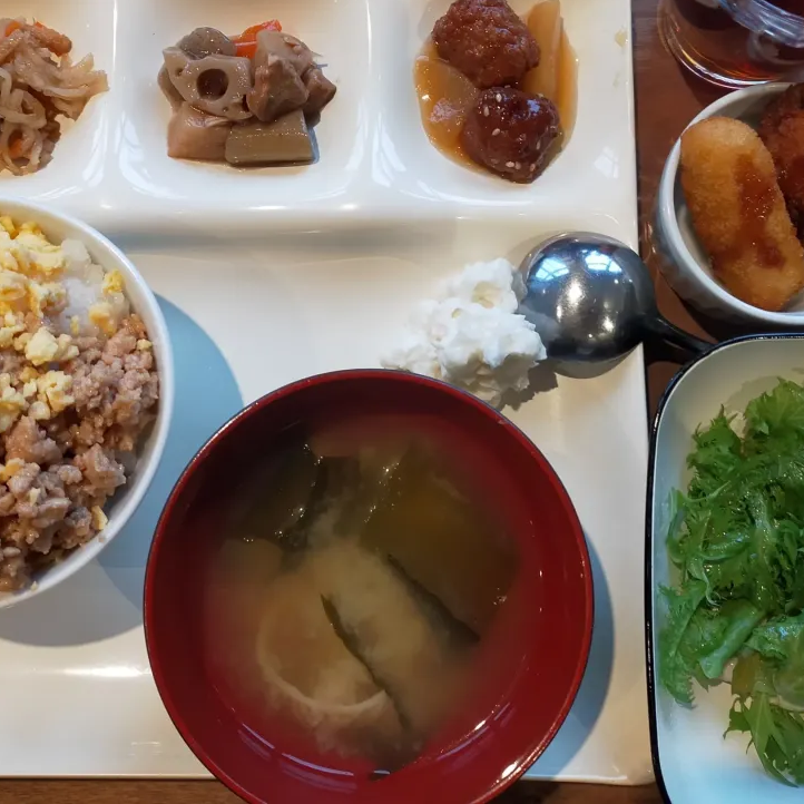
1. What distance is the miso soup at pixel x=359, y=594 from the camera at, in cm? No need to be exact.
32
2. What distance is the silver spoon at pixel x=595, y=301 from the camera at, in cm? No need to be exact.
34
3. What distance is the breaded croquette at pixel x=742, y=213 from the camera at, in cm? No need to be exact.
34
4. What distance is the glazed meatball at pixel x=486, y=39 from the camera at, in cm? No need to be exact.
36
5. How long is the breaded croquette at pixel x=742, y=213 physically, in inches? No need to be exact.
2
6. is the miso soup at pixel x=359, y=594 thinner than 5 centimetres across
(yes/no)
No
